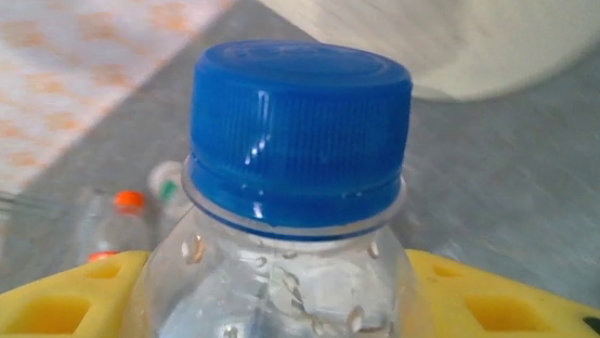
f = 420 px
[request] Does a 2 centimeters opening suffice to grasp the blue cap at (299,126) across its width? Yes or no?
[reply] no
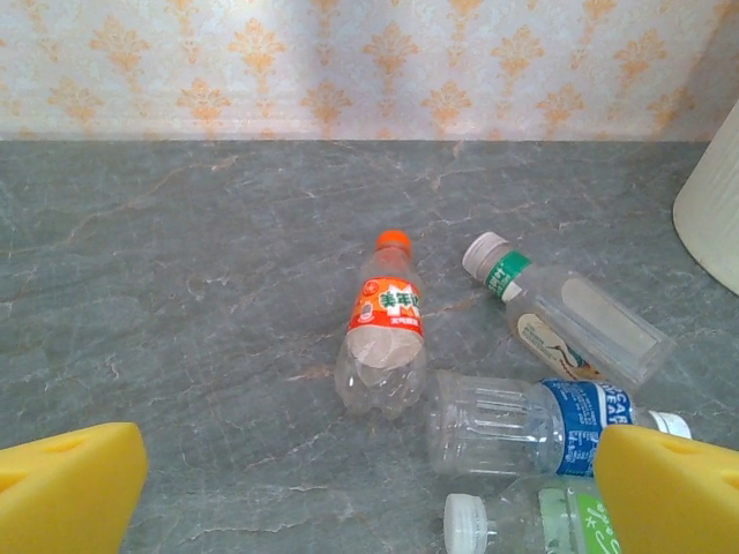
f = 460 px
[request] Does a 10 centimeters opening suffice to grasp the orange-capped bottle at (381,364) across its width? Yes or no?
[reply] yes
